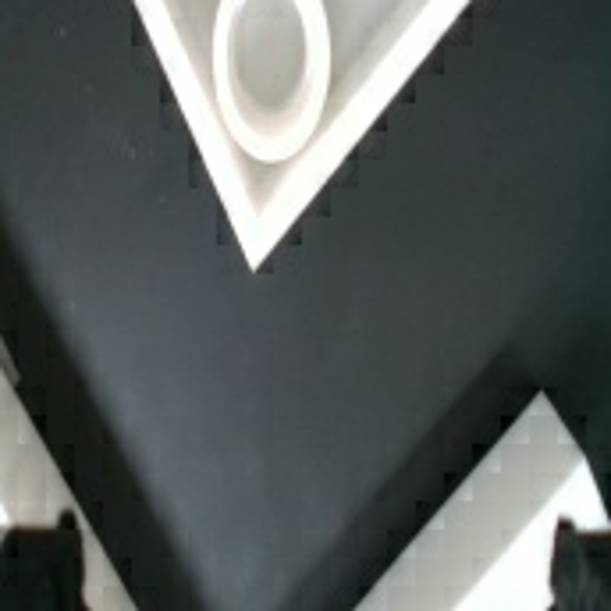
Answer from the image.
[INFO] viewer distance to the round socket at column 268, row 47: 180 millimetres.
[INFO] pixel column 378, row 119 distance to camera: 187 millimetres.
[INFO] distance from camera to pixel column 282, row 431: 205 millimetres.
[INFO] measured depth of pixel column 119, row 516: 206 millimetres.
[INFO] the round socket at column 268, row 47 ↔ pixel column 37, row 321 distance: 95 millimetres.
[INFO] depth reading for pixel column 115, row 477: 203 millimetres.
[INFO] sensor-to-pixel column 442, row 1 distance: 156 millimetres.
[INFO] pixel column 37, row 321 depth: 190 millimetres.
